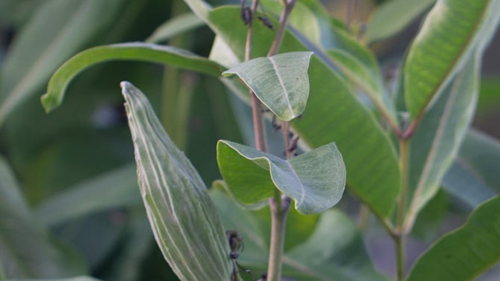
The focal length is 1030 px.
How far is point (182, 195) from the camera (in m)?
0.376
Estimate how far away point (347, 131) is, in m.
0.460
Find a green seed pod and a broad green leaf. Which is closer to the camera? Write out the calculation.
Green seed pod: pixel (181, 209), depth: about 37.6 cm
Broad green leaf: pixel (123, 54), depth: about 44.0 cm
Depths: 37.6 < 44.0
Closer: green seed pod
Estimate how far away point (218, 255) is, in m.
0.383
